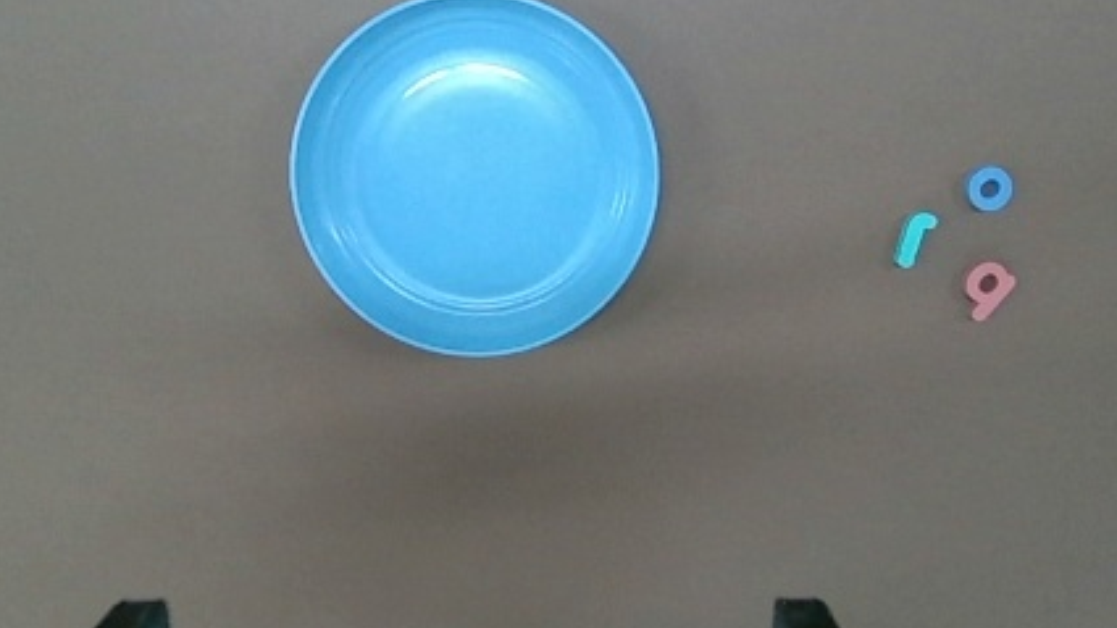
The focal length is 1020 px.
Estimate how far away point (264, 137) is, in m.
0.564
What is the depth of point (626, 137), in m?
0.551
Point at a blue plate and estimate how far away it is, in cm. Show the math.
Position in the image: (474, 153)
Edge pixels: (293, 173), (658, 173)
Apparent size = 658 − 293 = 365 px
Real size ≈ 19.5 cm
Distance from the camera = focal length × real size / apparent size = 1020 × 19.5 / 365 = 54.5 cm
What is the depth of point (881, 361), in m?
0.588
